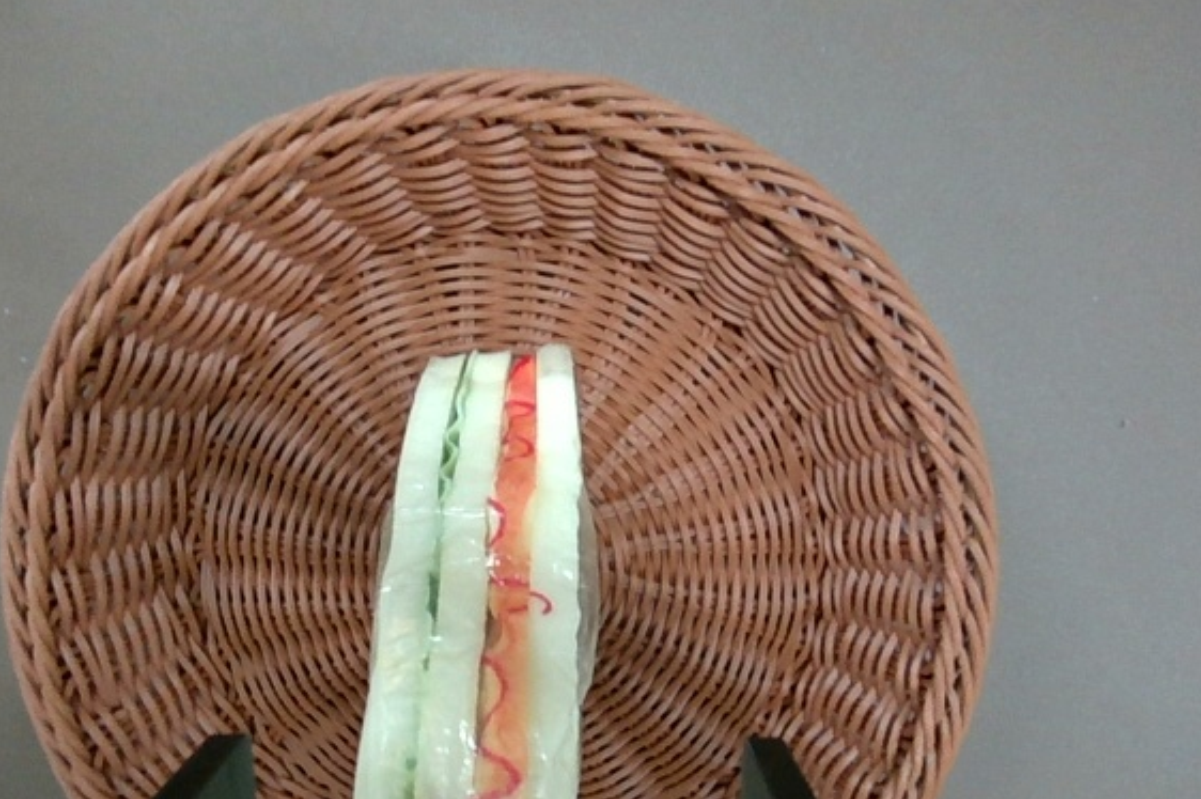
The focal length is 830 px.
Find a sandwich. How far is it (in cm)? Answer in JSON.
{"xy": [486, 603], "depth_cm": 20.1}
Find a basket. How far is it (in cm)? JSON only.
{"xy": [796, 389], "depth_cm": 27.1}
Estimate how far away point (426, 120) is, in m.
0.23
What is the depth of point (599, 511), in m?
0.28
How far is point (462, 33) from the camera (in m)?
0.28
